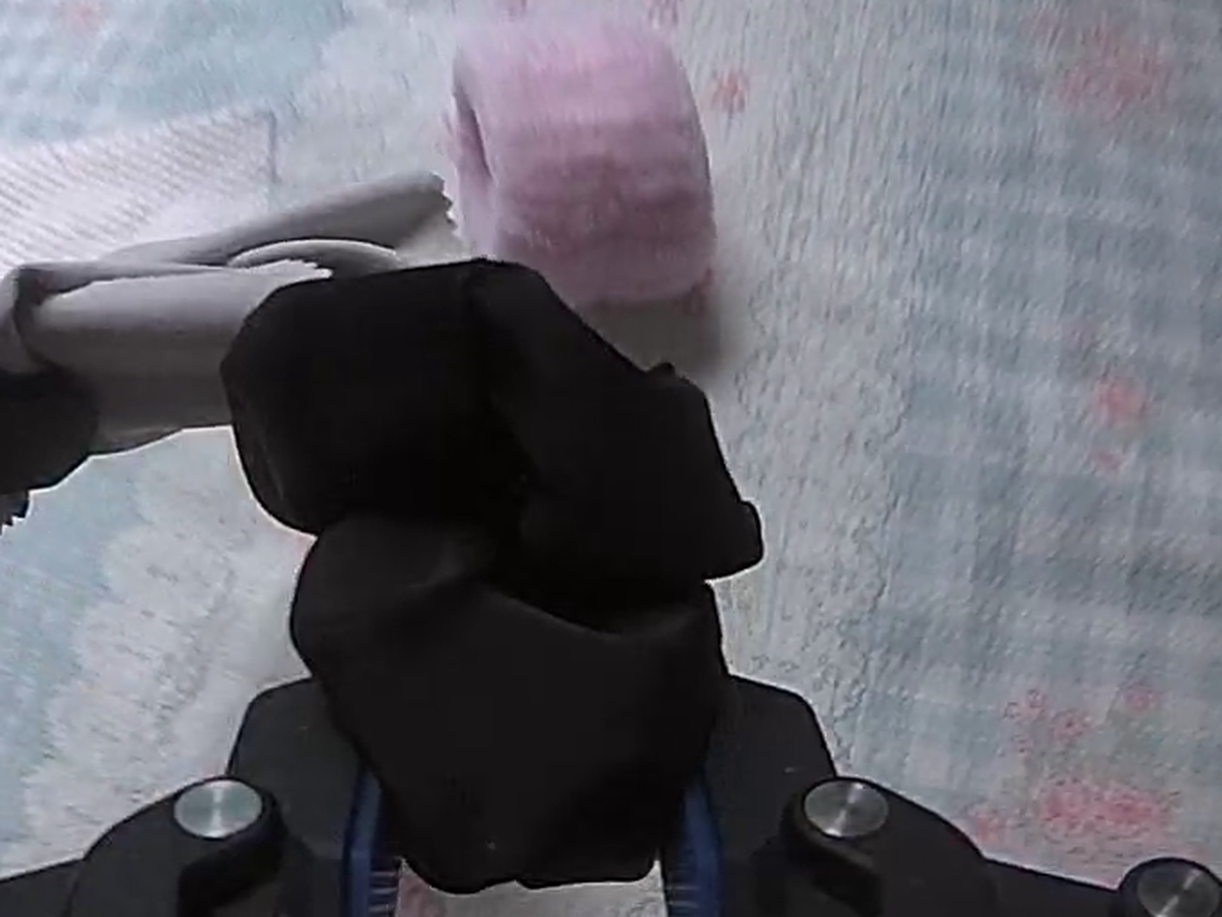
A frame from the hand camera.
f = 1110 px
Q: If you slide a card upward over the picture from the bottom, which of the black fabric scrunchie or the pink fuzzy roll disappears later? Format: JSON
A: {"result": "the pink fuzzy roll"}
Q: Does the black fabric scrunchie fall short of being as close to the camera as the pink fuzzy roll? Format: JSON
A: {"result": "no"}
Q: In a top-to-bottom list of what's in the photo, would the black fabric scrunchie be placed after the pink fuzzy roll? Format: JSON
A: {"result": "yes"}
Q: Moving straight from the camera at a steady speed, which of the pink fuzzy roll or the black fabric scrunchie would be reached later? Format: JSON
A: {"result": "the pink fuzzy roll"}
